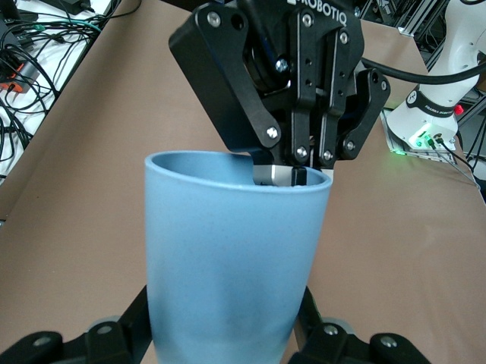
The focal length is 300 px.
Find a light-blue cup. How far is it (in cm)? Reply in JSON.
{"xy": [231, 242], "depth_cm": 9.7}
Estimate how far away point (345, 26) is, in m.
0.152
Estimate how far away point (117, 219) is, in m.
0.593
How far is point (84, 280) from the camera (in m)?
0.522
